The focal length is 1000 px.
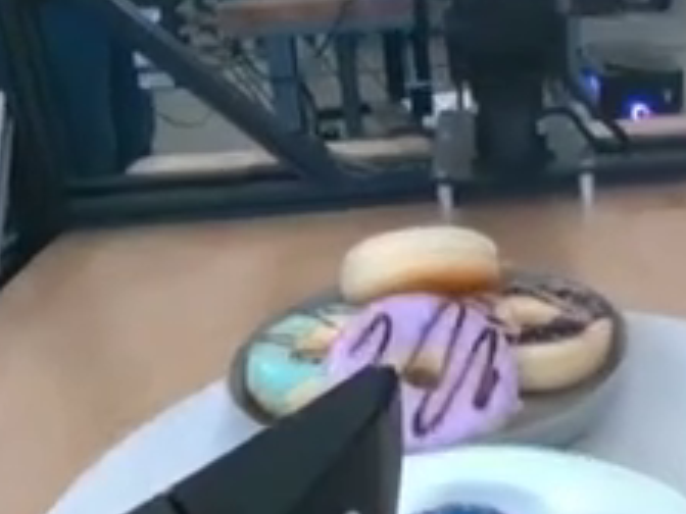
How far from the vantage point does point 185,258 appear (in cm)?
71.8

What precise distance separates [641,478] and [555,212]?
0.370 meters

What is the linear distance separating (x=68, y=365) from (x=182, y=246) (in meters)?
0.177

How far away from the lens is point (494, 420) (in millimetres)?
415

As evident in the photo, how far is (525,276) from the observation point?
533mm

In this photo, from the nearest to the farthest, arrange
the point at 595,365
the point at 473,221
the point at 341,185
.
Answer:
the point at 595,365 → the point at 473,221 → the point at 341,185

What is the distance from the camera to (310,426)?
9.0cm

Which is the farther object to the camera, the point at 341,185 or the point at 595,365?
the point at 341,185

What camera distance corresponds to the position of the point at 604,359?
463 millimetres

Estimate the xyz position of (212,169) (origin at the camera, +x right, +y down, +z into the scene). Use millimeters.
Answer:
(-99, -70, 838)

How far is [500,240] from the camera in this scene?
0.674m

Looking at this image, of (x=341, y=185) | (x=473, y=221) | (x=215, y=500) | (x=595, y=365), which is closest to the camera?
(x=215, y=500)

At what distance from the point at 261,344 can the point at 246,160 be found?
38.4cm

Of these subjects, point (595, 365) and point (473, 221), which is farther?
point (473, 221)

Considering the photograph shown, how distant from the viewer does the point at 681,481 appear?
0.389m

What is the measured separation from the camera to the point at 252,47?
199.6 centimetres

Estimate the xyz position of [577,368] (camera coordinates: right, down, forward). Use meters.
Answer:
(0.109, 0.052, 0.453)

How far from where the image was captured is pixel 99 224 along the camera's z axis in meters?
0.804

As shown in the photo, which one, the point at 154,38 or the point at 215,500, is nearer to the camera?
the point at 215,500

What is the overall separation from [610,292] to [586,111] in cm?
23.8

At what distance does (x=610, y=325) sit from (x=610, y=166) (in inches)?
11.68

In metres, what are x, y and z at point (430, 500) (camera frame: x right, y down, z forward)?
(0.035, 0.094, 0.386)

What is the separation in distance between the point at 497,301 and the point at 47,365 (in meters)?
0.256
